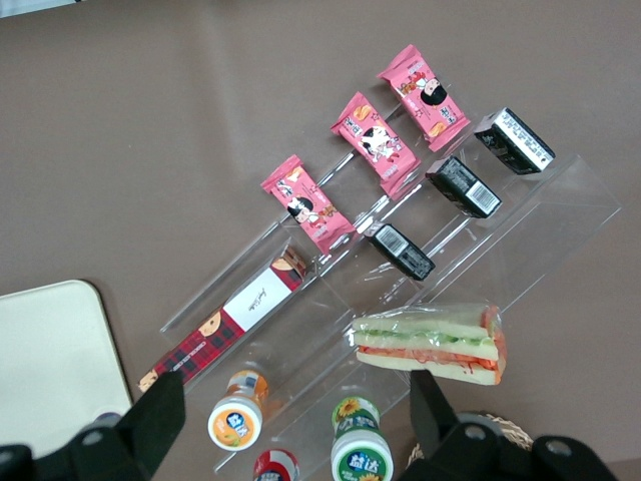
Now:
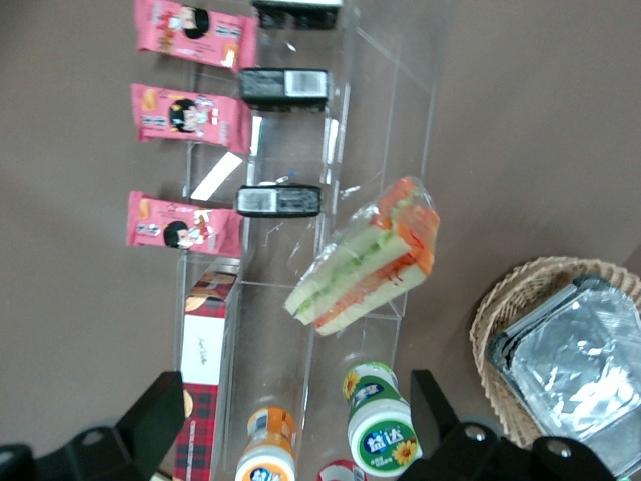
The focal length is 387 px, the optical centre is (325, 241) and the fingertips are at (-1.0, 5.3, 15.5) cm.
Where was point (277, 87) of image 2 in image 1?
[465, 185]
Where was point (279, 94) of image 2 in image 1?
[462, 190]
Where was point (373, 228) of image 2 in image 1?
[483, 329]
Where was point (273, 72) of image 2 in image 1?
[470, 175]
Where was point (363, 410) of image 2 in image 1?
[361, 432]
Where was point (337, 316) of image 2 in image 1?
[390, 357]
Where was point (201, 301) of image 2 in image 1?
[288, 267]
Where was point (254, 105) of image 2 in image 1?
[436, 180]
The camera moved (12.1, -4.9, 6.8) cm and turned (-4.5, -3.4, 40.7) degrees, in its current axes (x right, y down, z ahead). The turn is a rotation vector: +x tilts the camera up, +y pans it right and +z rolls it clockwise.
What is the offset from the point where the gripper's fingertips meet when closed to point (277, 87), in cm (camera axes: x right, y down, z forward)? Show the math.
In image 1: (465, 185)
Lens distortion: small
With the camera's turn undone = (465, 185) rotated by (4.5, 3.4, -40.7) degrees = (409, 65)
Shift in x = 409 − 277 = 132 px
Pixels from centre = 409 − 325 = 84 px
Depth = (focal length × move right − pixels from centre × move ahead) ÷ shift = (387 × 12.1 − 84 × 6.8) ÷ 132 = (4682.7 − 571.2) ÷ 132 = 4111.5 ÷ 132 = 31.1 cm
Right of the camera = (x − centre x) × depth ÷ focal length = (277 − 325) × 31.1 ÷ 387 = -3.9 cm
Down from the camera = (y − centre y) × depth ÷ focal length = (87 − 241) × 31.1 ÷ 387 = -12.4 cm
Offset = (right, down, depth) − fingertips = (-3.9, -12.4, 31.1) − (-1.0, 5.3, 15.5) = (-2.9, -17.7, 15.6) cm
Between the fingers? no
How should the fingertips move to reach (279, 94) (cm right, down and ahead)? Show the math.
In image 1: (462, 190)
Lens distortion: small
With the camera's turn undone = (462, 190) rotated by (4.5, 3.4, -40.7) degrees = (409, 71)
Shift in x = 409 − 279 = 130 px
Pixels from centre = 409 − 325 = 84 px
Depth = (focal length × move right − pixels from centre × move ahead) ÷ shift = (387 × 12.1 − 84 × 6.8) ÷ 130 = (4682.7 − 571.2) ÷ 130 = 4111.5 ÷ 130 = 31.6 cm
Right of the camera = (x − centre x) × depth ÷ focal length = (279 − 325) × 31.6 ÷ 387 = -3.8 cm
Down from the camera = (y − centre y) × depth ÷ focal length = (94 − 241) × 31.6 ÷ 387 = -12.0 cm
Offset = (right, down, depth) − fingertips = (-3.8, -12.0, 31.6) − (-1.0, 5.3, 15.5) = (-2.8, -17.3, 16.1) cm
Between the fingers? no
